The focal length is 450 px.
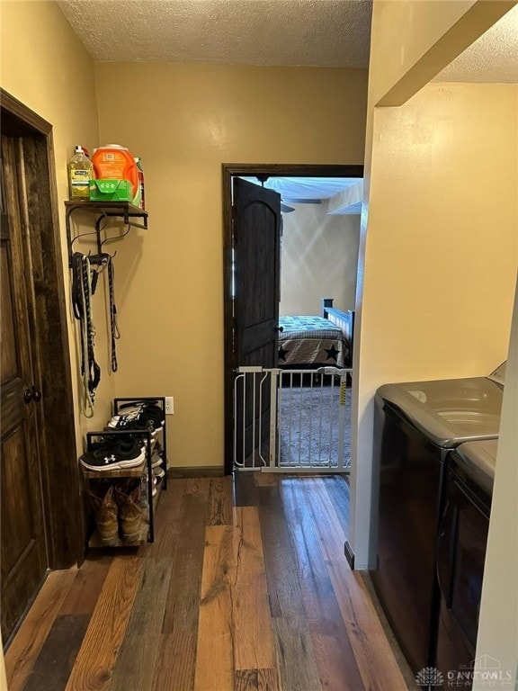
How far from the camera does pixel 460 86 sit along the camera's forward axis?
1839 mm

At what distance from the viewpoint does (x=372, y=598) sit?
1.96 metres

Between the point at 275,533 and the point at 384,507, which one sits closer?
the point at 384,507

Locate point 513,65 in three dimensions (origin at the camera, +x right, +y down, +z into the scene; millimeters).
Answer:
(967, -1062, 1711)

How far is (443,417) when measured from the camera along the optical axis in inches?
65.0

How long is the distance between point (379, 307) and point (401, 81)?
844mm

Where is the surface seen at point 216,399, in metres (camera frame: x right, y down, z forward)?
(-0.28, 0.36, 2.96)

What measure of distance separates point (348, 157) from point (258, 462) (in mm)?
2100

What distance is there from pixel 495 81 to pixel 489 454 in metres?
1.54

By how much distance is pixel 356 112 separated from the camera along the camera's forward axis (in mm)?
2699

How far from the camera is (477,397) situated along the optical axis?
183 cm

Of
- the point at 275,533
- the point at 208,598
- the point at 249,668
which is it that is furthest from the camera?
the point at 275,533

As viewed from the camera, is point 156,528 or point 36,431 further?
point 156,528

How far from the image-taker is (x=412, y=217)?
6.22 feet

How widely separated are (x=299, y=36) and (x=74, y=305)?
1739 mm

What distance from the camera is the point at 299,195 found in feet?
21.4

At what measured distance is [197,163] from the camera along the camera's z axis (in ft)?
8.84

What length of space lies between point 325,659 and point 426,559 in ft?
1.86

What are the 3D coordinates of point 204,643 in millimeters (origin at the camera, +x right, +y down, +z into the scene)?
(-208, 1139, 1724)

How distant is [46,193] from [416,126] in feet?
5.04

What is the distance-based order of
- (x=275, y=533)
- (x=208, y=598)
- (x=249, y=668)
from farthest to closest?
(x=275, y=533) → (x=208, y=598) → (x=249, y=668)

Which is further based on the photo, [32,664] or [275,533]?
[275,533]

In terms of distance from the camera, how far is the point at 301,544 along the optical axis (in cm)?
233
